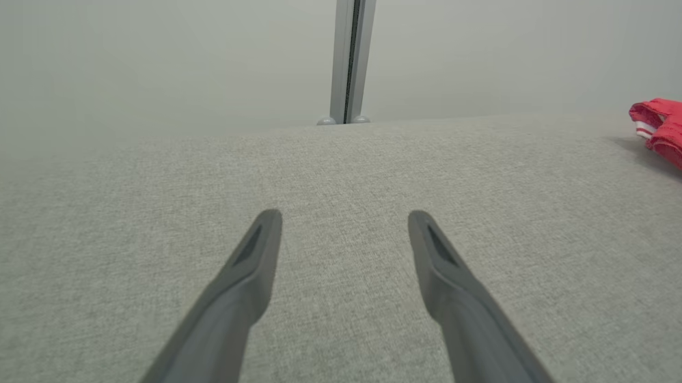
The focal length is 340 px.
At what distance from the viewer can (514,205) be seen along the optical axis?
22.8 cm

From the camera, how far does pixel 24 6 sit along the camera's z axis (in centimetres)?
43.7

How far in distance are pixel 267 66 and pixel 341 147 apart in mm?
345

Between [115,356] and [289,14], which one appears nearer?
[115,356]

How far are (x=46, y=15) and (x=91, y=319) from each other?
51.3 cm

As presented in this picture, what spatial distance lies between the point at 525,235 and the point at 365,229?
101 millimetres

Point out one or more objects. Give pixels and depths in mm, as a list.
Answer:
- grey upright post [350,42]: 594 mm

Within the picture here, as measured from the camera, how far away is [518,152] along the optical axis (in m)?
0.30

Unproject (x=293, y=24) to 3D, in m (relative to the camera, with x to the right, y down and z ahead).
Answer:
(-0.076, -0.268, 0.540)

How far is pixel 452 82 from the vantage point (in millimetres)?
679

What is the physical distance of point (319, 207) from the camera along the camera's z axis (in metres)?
0.21

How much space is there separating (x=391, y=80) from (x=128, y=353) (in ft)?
2.02

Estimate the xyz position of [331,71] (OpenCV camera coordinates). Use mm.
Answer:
(-17, -216, 603)

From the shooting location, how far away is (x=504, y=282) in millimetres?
172

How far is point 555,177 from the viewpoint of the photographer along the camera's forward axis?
0.868 feet

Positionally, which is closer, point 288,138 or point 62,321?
point 62,321

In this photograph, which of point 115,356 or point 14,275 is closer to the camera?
point 115,356

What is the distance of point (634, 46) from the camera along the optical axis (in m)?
0.72
